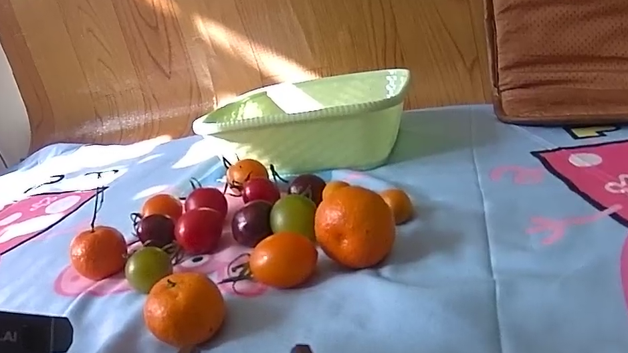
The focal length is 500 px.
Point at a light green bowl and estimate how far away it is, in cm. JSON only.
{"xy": [314, 128], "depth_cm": 32.9}
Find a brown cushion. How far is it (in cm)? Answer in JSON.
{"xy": [622, 18], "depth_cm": 34.7}
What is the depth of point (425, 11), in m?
0.455
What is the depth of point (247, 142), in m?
0.354
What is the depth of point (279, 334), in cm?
20.7
